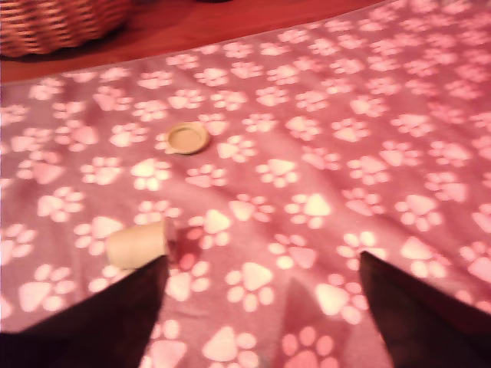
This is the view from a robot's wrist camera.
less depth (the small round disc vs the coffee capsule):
The coffee capsule
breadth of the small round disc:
3.9 cm
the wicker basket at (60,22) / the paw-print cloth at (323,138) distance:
30.0 cm
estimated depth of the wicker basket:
36.7 cm
